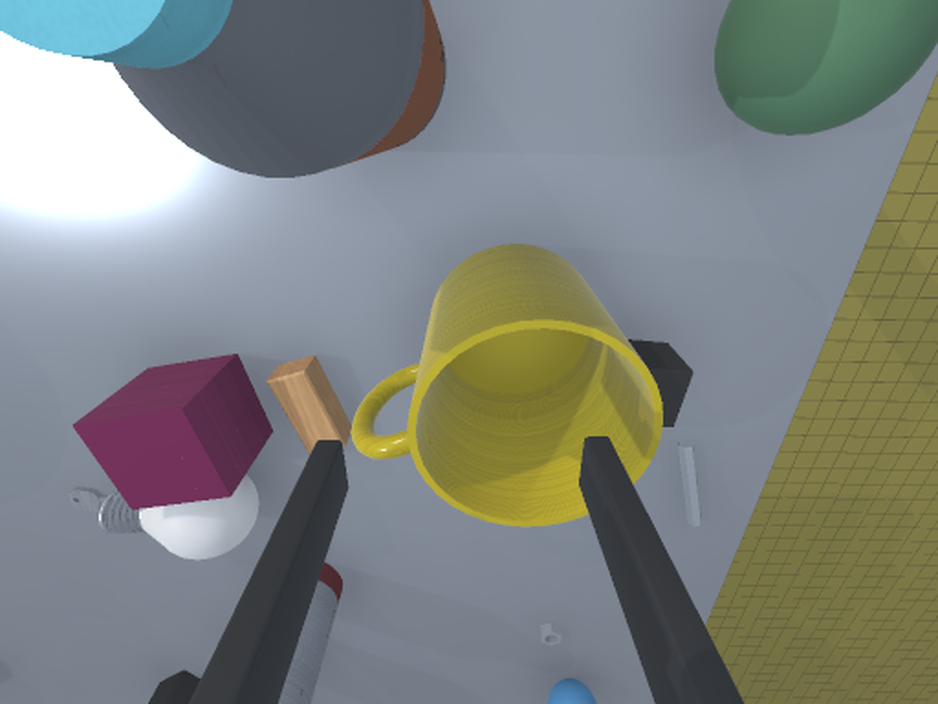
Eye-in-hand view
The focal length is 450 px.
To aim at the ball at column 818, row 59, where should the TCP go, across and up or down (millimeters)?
right by 112, up by 109

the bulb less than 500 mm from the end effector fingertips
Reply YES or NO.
YES

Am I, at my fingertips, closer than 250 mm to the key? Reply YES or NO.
NO

